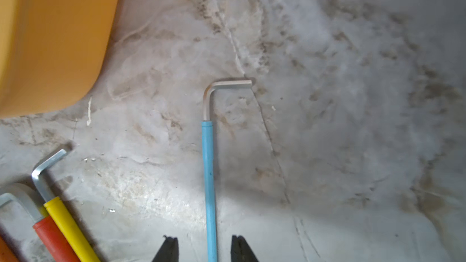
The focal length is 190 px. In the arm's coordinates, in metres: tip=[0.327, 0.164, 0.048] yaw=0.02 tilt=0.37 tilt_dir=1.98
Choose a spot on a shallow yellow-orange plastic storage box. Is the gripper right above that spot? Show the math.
Shallow yellow-orange plastic storage box: at (26, 24)
Spot straight below the gripper: (213, 213)
Gap right in the image ≈ -0.053 m
Gap up in the image ≈ 0.087 m
Image right, in the arm's axes = (cos(yaw), sin(yaw)) = (cos(0.02), sin(0.02)) = (1.000, 0.020)
Image up, in the arm's axes = (-sin(yaw), cos(yaw)) = (-0.020, 1.000)
Move = gap right × image right + gap up × image up = -0.053 × (1.000, 0.020) + 0.087 × (-0.020, 1.000) = (-0.055, 0.086) m
New position = tip + move = (0.327, 0.164) + (-0.055, 0.086) = (0.272, 0.250) m
Length of the move = √((-0.055)² + 0.086²) = 0.102 m
Lined up (within 0.02 m)? 0.102 ≥ 0.02, so no
